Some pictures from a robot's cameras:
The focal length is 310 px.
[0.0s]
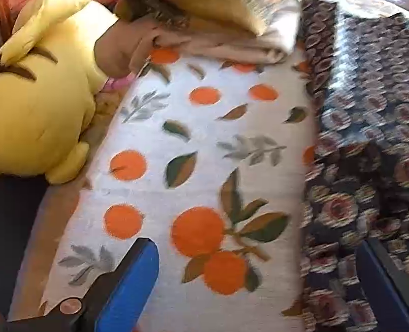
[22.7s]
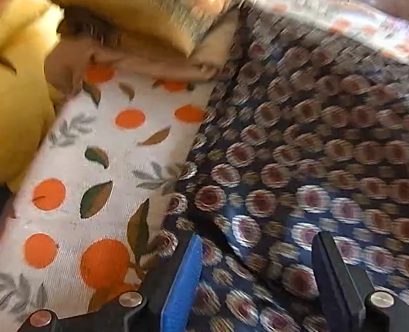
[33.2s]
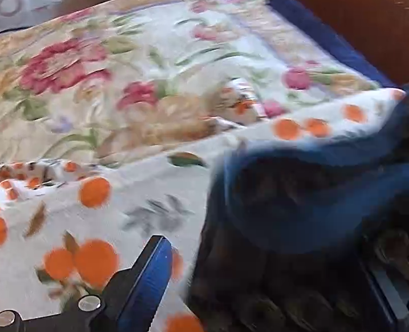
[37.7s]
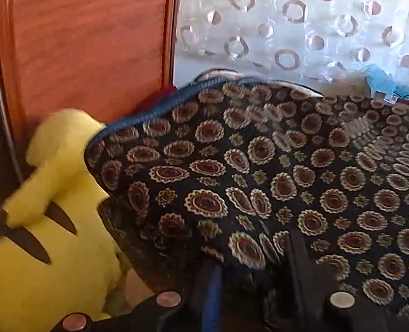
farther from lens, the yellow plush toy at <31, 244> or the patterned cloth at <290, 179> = the yellow plush toy
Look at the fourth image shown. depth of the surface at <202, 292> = 8.4 cm
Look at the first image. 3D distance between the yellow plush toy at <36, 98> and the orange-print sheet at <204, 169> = 34.3 cm
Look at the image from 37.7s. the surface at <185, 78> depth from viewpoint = 202.5 cm
